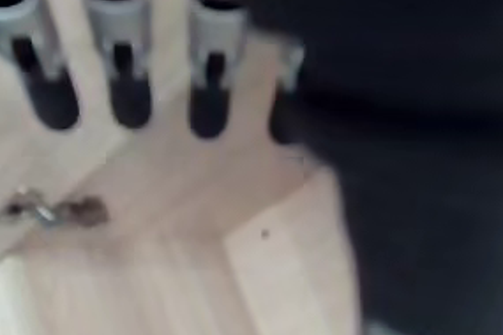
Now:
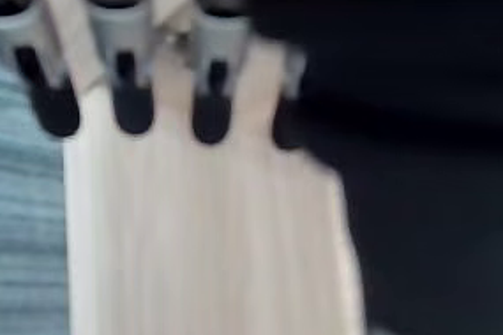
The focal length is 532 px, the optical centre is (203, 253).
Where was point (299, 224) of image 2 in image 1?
[215, 309]
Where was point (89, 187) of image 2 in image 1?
out of view
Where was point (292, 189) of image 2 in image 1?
[201, 280]
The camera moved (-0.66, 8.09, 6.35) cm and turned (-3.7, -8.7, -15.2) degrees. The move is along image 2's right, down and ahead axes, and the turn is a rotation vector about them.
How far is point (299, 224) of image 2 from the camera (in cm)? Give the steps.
In image 1: (215, 309)
Lens distortion: small
With the camera's turn undone = (215, 309) rotated by (3.7, 8.7, 15.2) degrees = (285, 287)
Disparity in y = 287 - 224 = 63 px
Pixels from centre = 287 - 253 = 34 px
Depth = (focal length * move down - pixels from centre * move ahead) / disparity = (532 * 8.09 - 34 * 6.35) / 63 = (4303.88 - 215.9) / 63 = 4087.98 / 63 = 64.9 cm
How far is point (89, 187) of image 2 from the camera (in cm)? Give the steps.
In image 1: out of view, so can't triangulate
Estimated depth: about 49.9 cm
